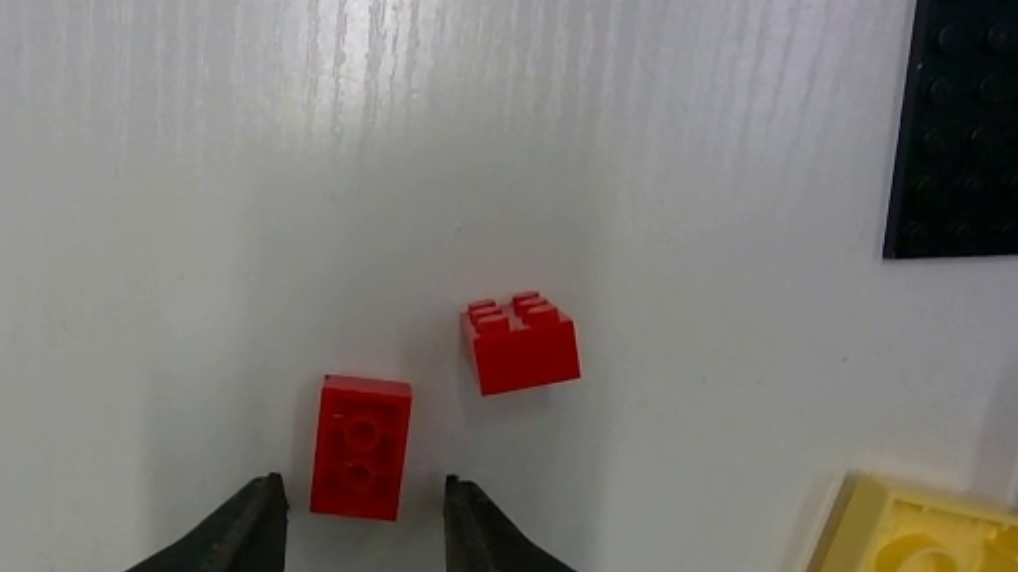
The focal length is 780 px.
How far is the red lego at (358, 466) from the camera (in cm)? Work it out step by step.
Actual span ≈ 2.5 cm
Edges: (353, 515), (368, 380)
Span in the image = √((368 - 353)² + (515 - 380)²) = 136 px
Distance = focal length · actual span / span in the image = 780 · 2.5 / 136 = 14.3 cm
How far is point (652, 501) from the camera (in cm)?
15.2
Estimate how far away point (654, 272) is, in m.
0.139
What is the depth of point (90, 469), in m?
0.150
